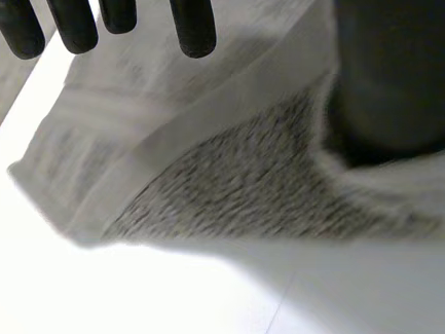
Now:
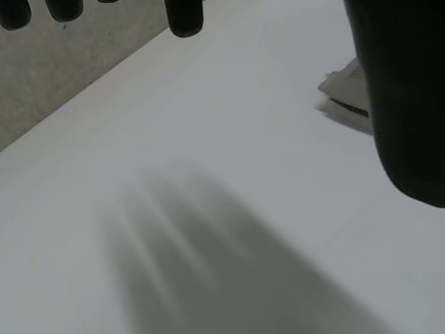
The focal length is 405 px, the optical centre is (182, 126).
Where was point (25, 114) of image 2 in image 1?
out of view
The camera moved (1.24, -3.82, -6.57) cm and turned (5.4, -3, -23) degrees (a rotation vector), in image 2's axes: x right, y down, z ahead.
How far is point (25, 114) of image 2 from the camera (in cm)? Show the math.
Match in image 1: out of view, so can't triangulate
Estimated depth ≈ 65.4 cm
